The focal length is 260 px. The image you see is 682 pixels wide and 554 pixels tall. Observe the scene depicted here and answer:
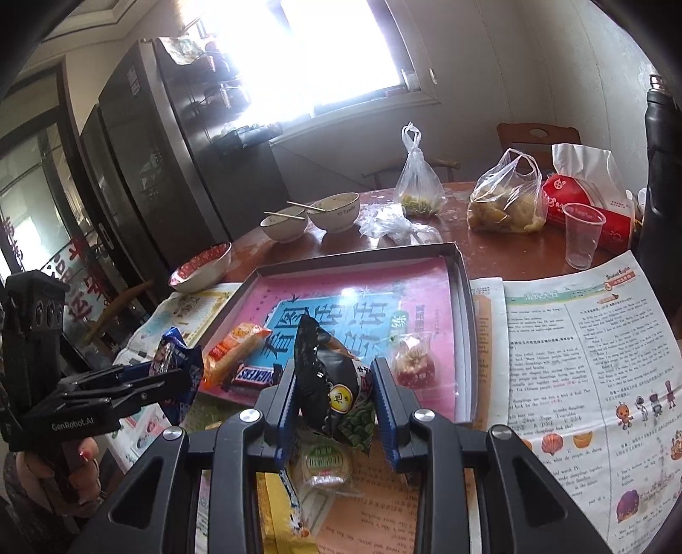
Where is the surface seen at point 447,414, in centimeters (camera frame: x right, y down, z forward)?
(8.0, 8.5, 16.6)

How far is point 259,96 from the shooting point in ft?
3.420

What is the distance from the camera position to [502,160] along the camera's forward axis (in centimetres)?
33.2

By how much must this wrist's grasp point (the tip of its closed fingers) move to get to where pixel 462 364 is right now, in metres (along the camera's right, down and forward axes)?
(0.101, 0.018, 0.066)

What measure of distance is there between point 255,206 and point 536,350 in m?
1.225

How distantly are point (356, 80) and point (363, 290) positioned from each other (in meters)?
1.292

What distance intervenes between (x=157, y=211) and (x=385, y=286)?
1.133 metres

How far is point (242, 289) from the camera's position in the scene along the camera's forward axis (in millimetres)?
377

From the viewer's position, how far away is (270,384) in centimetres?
22.3

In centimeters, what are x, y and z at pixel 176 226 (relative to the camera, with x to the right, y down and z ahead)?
(-70.8, -31.6, 95.5)

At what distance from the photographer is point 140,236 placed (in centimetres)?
109.0

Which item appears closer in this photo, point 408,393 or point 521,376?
point 408,393

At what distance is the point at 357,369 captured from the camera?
0.101 m

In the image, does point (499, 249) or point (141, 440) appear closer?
point (141, 440)

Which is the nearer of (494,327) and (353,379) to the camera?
(353,379)

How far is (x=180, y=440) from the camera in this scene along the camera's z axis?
0.060 metres

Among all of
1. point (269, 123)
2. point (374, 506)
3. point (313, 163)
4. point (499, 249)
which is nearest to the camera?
point (374, 506)

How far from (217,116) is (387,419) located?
1219 mm

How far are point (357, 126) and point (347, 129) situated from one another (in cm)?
5.5

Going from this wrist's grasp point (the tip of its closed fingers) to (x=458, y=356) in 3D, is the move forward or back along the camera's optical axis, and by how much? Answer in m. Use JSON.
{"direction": "forward", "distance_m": 0.076}

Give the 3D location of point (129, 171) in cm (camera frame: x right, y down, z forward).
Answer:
(-98.1, -59.4, 82.8)

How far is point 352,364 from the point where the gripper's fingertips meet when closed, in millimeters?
31

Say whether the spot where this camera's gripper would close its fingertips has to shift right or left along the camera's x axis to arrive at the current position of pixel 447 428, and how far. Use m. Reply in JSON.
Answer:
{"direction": "right", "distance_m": 0.033}

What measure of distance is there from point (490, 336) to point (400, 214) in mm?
232

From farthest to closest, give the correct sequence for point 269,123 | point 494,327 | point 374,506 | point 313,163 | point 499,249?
1. point 313,163
2. point 269,123
3. point 499,249
4. point 494,327
5. point 374,506

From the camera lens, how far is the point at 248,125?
90.6 cm

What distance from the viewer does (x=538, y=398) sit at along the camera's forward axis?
0.155m
